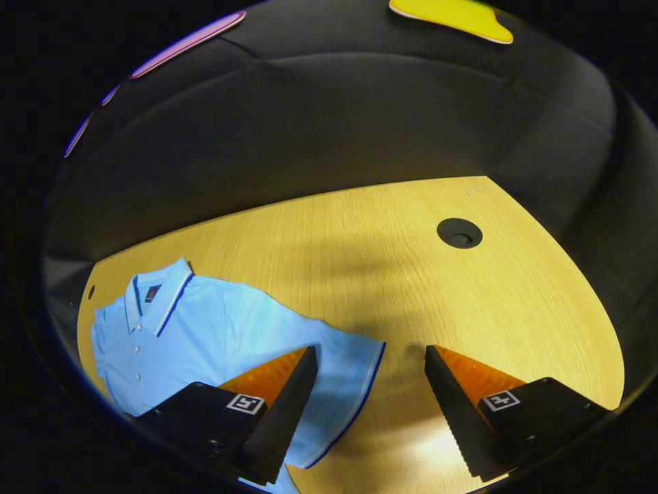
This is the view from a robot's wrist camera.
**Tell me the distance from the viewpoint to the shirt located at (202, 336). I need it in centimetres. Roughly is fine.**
Roughly 19 centimetres from the viewpoint.

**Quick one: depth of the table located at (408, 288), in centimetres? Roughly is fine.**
Depth: 19 centimetres.

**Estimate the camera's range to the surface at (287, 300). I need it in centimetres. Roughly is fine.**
The camera is 21 centimetres from the surface at (287, 300).

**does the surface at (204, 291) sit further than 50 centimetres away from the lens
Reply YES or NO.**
NO

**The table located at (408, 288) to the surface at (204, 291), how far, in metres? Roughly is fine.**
0.23 metres or so.

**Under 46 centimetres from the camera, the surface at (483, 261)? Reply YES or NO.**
YES

